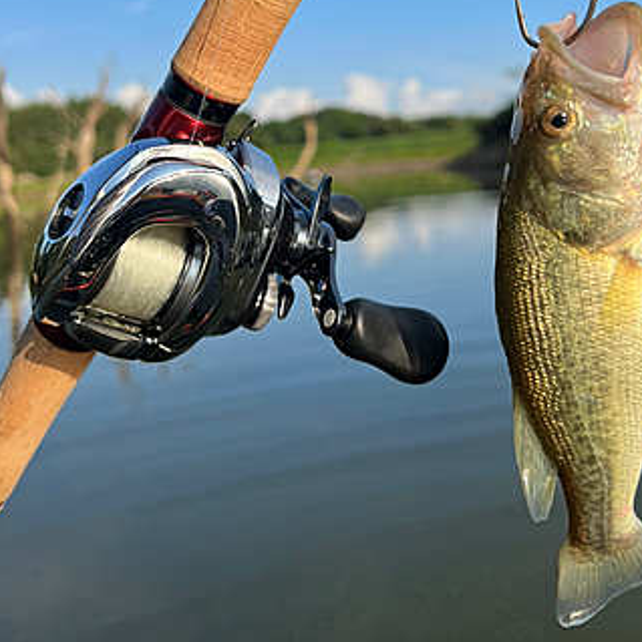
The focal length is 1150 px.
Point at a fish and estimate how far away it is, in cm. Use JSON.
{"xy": [592, 292], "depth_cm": 32.8}
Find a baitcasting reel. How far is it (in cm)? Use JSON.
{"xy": [208, 258], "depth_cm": 29.0}
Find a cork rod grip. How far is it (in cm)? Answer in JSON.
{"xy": [244, 13], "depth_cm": 32.0}
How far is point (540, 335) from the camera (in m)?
0.328
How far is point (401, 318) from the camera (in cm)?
31.6
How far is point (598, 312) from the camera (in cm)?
32.7
